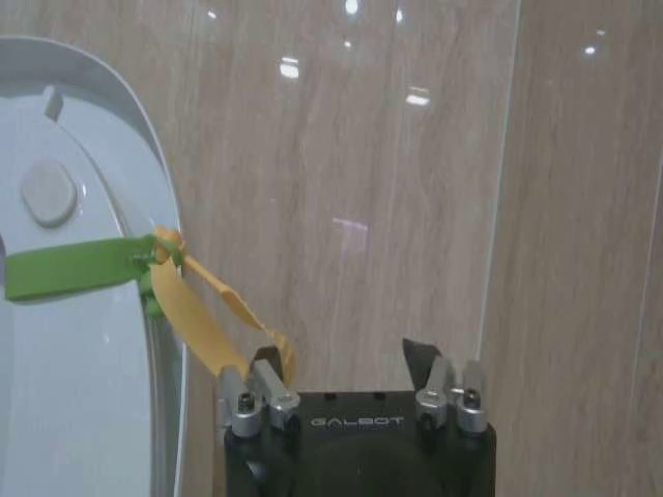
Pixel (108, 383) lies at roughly 0.176 metres from the camera.
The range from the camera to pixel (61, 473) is 0.164 metres.
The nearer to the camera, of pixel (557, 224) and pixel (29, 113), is pixel (29, 113).
